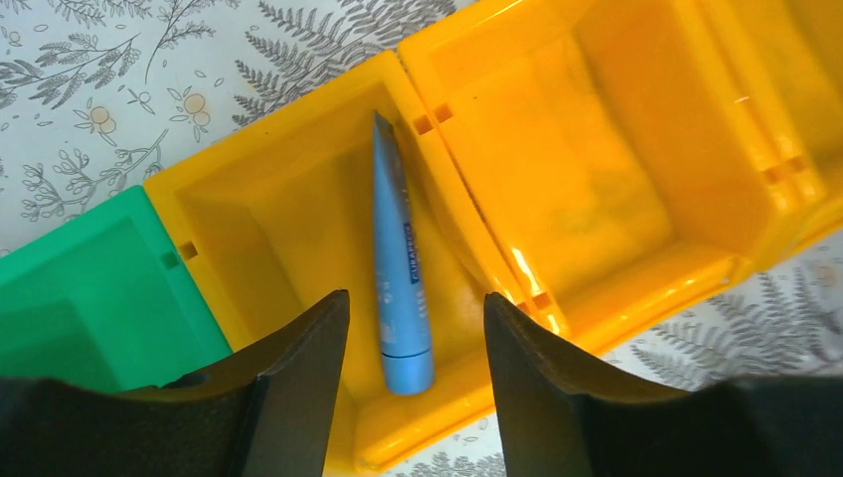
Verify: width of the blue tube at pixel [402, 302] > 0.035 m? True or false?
False.
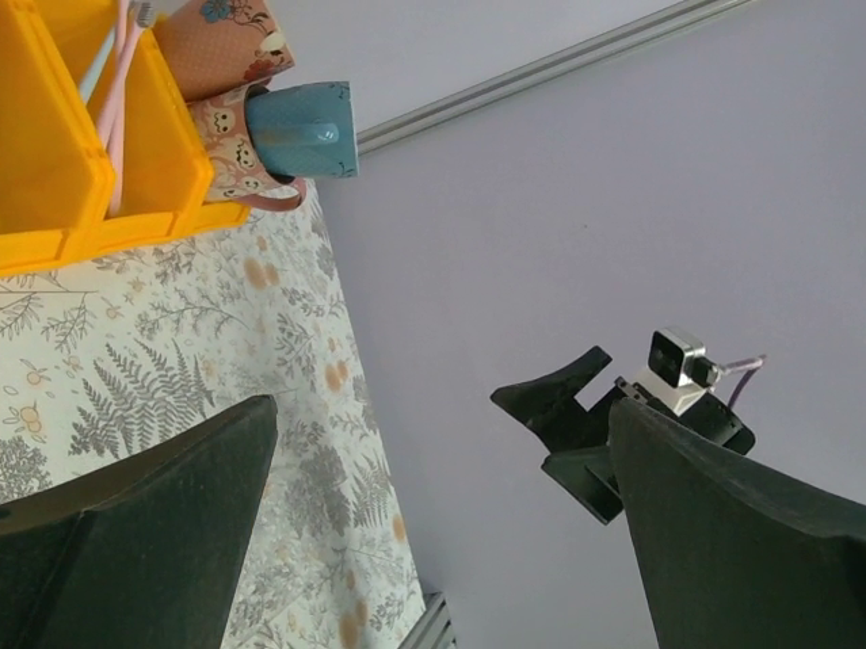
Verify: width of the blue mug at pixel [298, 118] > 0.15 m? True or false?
False.
